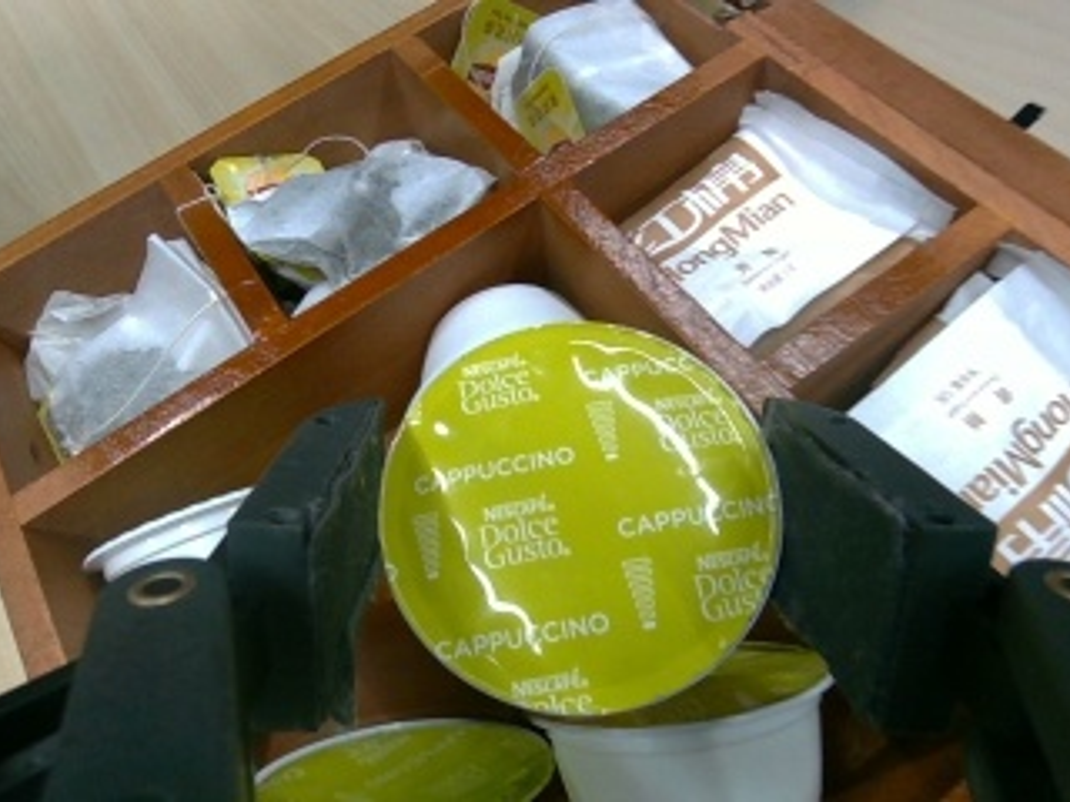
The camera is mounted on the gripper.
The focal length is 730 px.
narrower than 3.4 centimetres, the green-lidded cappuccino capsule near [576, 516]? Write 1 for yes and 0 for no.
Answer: 0
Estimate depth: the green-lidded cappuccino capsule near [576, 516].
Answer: About 3.5 inches
